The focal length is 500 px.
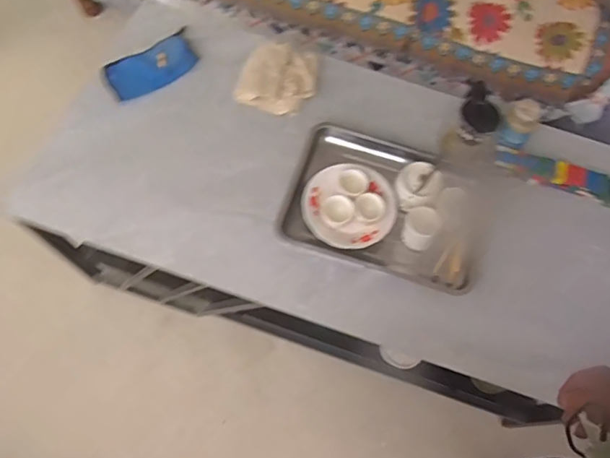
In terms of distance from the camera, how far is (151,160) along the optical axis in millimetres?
996

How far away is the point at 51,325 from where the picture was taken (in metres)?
1.36

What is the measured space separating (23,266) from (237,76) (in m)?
0.81

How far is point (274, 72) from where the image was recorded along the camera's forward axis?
1057mm

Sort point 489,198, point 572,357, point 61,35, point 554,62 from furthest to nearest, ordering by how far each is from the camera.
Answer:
point 61,35
point 554,62
point 489,198
point 572,357

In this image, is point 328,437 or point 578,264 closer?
point 578,264

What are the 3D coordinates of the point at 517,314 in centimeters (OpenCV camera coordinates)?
(40.1, 16.1, 91.6)

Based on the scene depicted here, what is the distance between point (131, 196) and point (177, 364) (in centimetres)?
55.3

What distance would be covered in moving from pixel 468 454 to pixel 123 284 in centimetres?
97.2

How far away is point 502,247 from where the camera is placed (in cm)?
95.9

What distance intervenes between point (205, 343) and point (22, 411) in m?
0.46

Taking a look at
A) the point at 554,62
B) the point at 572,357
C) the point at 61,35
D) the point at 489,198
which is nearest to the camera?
the point at 572,357

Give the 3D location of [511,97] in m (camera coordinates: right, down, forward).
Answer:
(0.555, -0.352, 1.302)

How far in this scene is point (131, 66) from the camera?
1.08 meters

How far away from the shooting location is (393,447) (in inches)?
48.89

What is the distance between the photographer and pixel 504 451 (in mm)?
1204

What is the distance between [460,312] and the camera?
88.5cm

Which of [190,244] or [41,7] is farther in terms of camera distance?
[41,7]

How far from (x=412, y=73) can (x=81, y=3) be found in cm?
112.3

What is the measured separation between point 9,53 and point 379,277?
147.3 cm

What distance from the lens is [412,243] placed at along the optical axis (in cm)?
93.1

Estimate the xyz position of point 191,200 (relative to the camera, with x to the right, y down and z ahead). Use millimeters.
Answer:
(-217, -55, 990)
